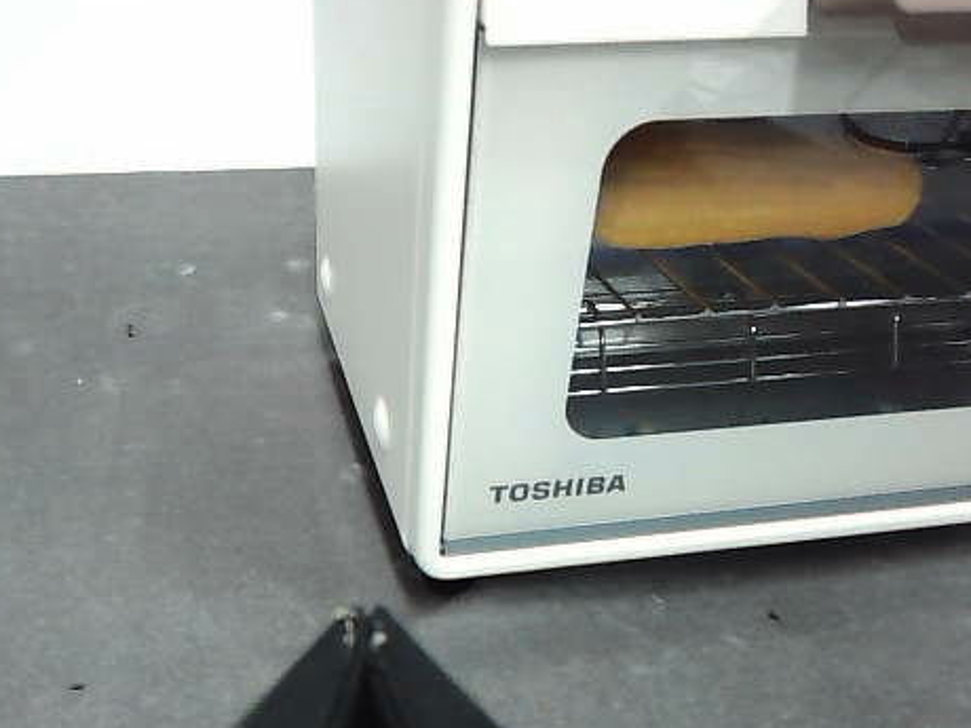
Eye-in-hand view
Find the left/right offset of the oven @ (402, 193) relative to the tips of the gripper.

For the oven @ (402, 193): 0.9 cm right.

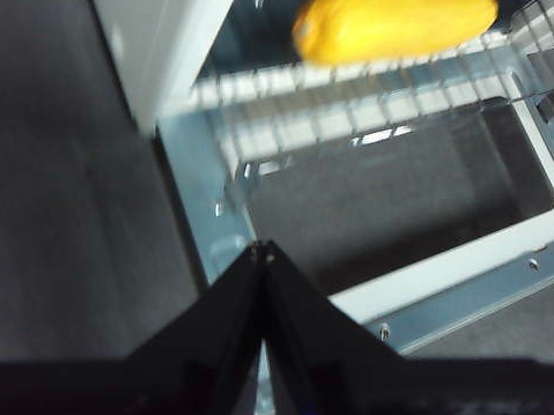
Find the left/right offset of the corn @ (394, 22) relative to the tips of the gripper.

For the corn @ (394, 22): 6.6 cm right.

